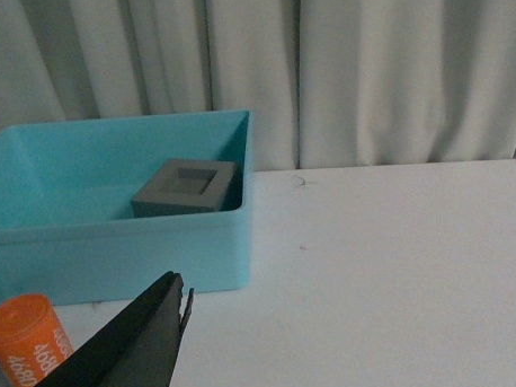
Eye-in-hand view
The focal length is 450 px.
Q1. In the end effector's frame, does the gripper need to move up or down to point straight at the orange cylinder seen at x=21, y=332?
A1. It's down.

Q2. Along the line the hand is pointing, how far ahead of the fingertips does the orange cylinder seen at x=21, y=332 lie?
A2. I'd say 13.9 cm.

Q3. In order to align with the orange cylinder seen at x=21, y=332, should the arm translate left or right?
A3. Should be left.

